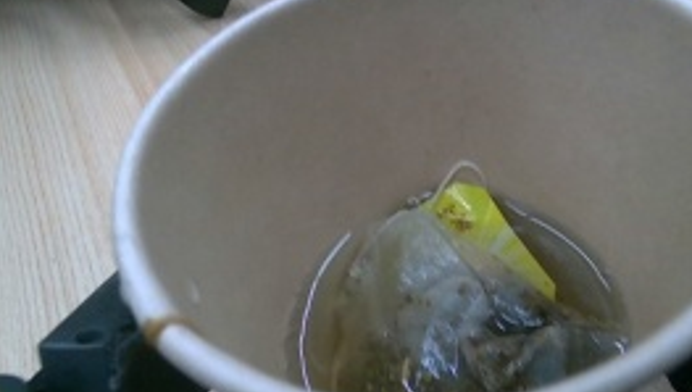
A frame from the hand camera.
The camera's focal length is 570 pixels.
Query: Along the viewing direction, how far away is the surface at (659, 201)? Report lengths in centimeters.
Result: Estimated at 7.2 cm.
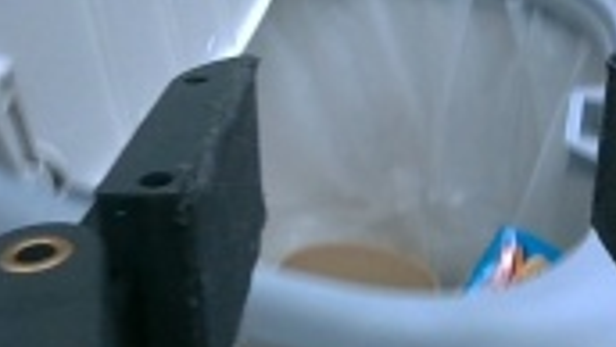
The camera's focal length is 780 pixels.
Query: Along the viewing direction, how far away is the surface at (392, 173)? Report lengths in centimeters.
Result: Estimated at 34.5 cm.
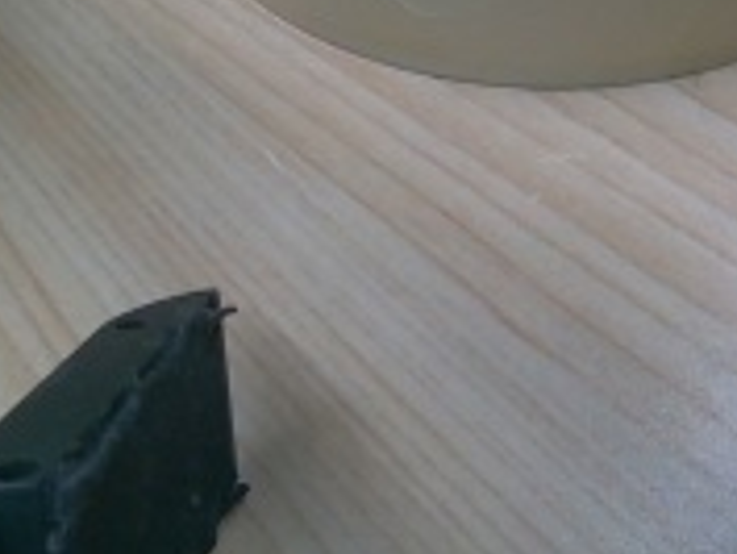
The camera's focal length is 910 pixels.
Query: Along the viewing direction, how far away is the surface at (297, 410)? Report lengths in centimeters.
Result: Estimated at 10.9 cm.
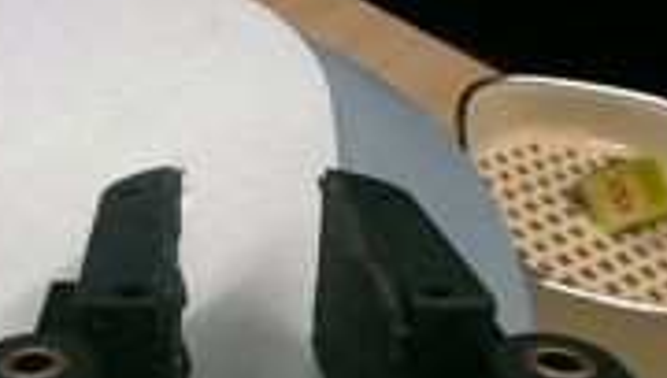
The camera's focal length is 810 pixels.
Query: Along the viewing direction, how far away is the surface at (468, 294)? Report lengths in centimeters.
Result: Estimated at 8.1 cm.
